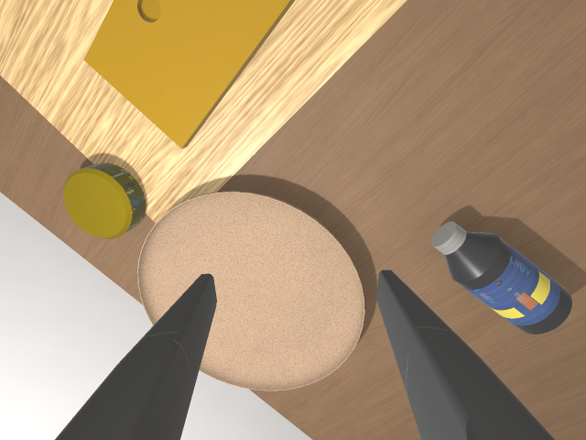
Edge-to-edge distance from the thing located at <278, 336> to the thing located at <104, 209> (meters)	0.023
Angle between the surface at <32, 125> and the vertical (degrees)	90
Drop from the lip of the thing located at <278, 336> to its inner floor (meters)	0.027
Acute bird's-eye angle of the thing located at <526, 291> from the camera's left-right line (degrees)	35
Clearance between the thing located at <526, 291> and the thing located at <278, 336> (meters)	0.078
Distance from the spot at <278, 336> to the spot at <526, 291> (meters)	0.279
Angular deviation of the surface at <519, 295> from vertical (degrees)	85
